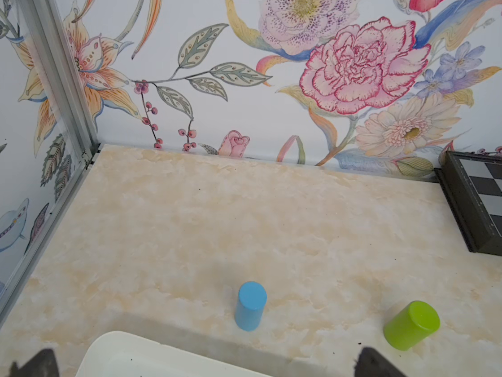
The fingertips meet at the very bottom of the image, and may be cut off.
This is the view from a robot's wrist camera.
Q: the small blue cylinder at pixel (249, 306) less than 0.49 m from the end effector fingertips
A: yes
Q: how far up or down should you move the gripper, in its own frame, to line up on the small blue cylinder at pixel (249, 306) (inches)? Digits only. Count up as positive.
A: -6
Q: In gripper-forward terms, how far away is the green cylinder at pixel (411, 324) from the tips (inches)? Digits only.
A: 6
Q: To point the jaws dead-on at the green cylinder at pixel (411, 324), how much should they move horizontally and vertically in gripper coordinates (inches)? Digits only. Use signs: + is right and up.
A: (+8, -6)
